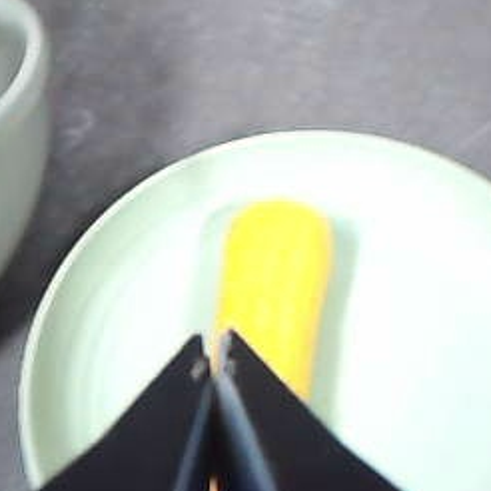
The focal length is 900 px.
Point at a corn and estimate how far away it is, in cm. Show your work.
Location: (270, 286)
Endpoints: (220, 286), (322, 303)
Size in pixels = √((322 − 220)² + (303 − 286)²) = 103 px
Actual size ≈ 3.7 cm
Distance from the camera = focal length × actual size / size in pixels = 900 × 3.7 / 103 = 32.3 cm
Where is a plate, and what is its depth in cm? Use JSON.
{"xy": [460, 348], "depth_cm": 32.7}
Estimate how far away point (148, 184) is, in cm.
36.1
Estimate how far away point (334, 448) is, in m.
0.10
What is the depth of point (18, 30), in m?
0.29
